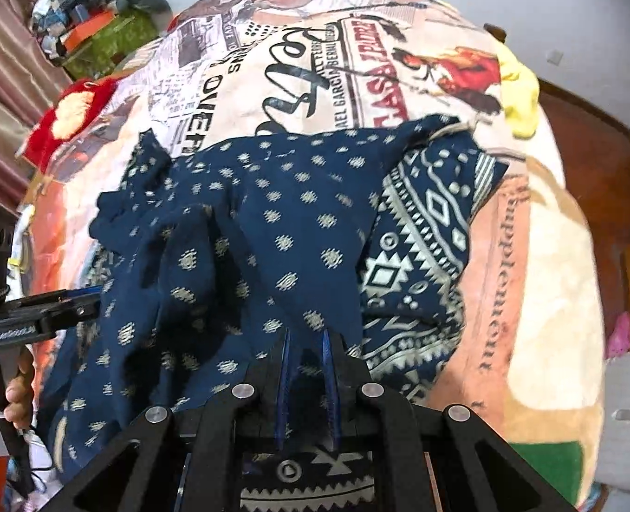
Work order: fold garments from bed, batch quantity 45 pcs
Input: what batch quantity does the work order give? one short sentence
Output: The batch quantity is 45 pcs.
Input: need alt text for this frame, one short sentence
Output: Robot-style grippers over a patterned navy cloth on a bed.
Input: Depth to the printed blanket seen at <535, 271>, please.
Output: Looks like 7.0 inches.
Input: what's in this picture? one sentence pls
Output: A crumpled navy cloth with white patterns lies on a bed with a printed cover, with black gripper jaws in the foreground and another gripper and some fingers at the left edge.
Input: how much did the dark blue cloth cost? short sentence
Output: The photo doesn't show a price, so I can't tell.
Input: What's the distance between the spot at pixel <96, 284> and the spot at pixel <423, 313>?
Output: approx 14.1 inches
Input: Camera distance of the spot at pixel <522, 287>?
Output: That's 6.9 inches.
